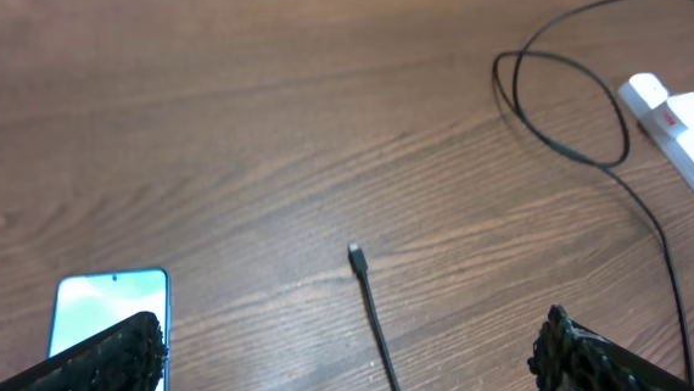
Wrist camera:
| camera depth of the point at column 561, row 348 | 3.5 in. |
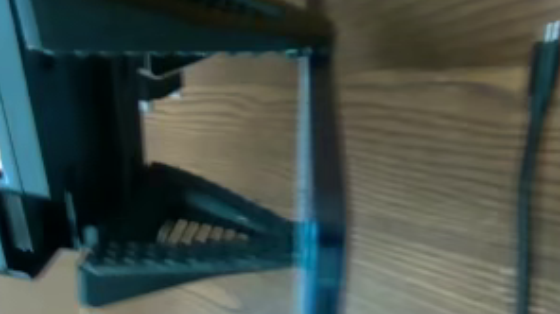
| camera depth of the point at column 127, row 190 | 9.3 in. |
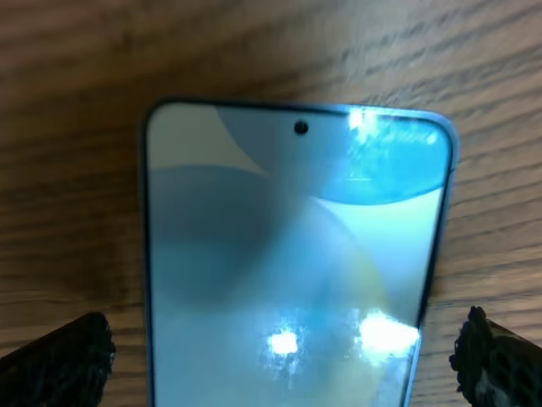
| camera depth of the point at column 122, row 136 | 3.8 in. |
